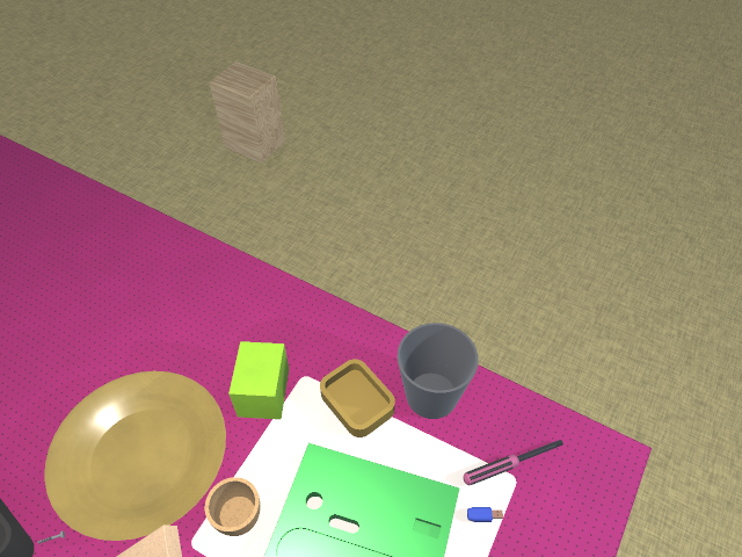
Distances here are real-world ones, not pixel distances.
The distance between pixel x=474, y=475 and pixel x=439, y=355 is 0.15 m.
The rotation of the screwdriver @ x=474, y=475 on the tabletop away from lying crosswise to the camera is 21 degrees.
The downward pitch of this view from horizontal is 52 degrees.
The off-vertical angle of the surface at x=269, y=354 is 90 degrees.
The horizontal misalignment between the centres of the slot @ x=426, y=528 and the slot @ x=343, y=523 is 0.09 m.
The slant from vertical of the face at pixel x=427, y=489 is 90 degrees.
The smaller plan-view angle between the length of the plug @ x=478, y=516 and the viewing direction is 89 degrees.
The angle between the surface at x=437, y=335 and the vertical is 9 degrees.
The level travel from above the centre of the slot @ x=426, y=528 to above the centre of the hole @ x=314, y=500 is 0.13 m.
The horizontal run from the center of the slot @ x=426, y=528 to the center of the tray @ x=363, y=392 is 0.17 m.
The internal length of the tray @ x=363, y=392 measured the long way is 0.07 m.
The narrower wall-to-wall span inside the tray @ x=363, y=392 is 0.05 m.
